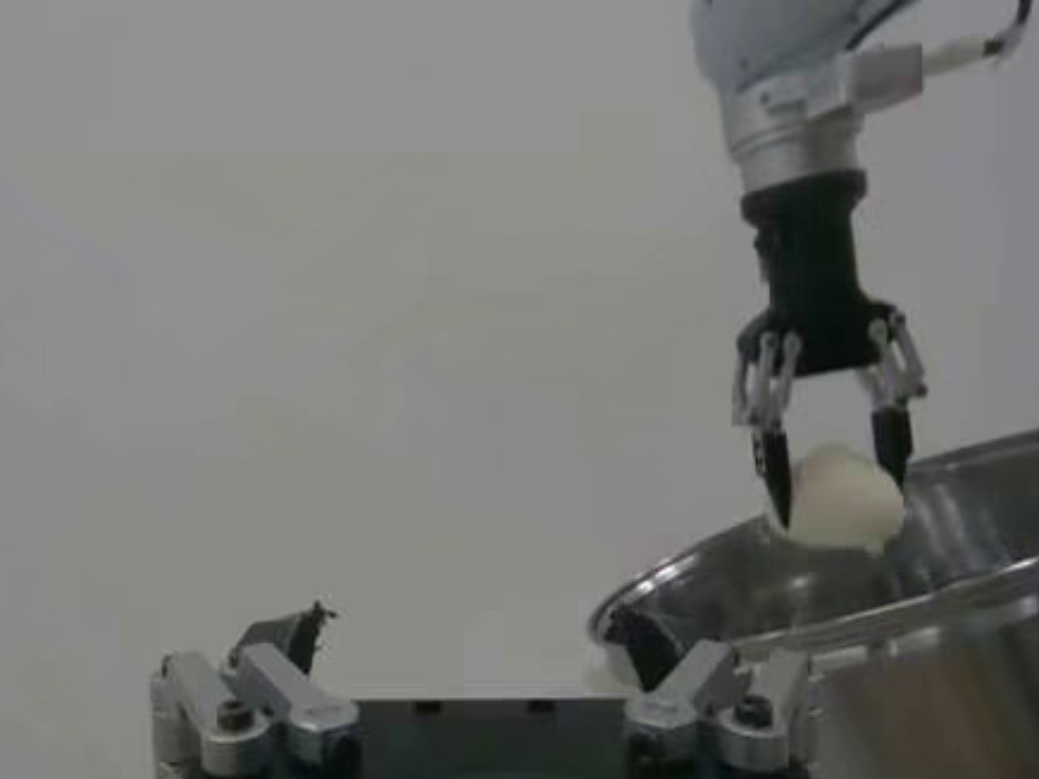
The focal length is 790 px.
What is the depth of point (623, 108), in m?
0.71
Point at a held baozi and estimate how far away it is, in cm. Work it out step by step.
Position in the image: (842, 499)
Edges: (842, 549), (852, 450)
Size in pixels = √((852 - 842)² + (549 - 450)²) = 100 px
Physical size ≈ 5.5 cm
Distance = focal length · physical size / size in pixels = 790 · 5.5 / 100 = 43.5 cm
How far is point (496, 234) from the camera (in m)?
0.69
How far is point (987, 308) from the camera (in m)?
0.73
